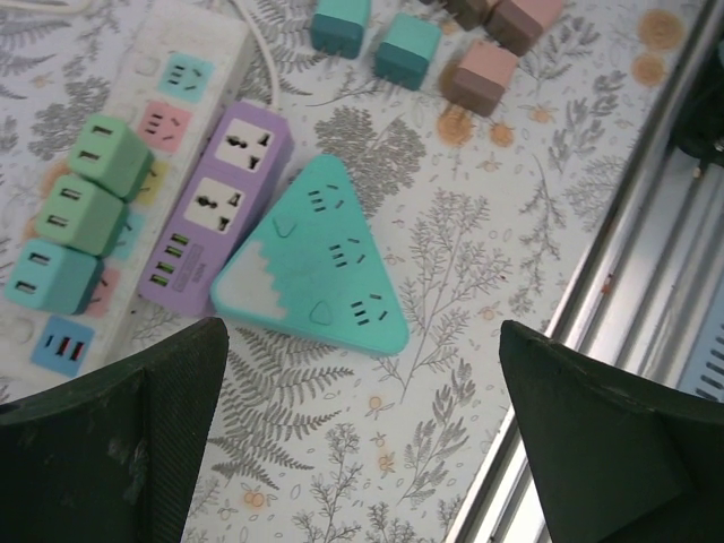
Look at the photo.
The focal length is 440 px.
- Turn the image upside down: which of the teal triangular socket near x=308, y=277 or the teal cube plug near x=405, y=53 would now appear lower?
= the teal cube plug
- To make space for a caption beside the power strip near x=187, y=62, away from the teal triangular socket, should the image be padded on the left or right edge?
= left
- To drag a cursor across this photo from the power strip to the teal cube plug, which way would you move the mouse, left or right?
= right
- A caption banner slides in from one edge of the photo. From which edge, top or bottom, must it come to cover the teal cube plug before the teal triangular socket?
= top
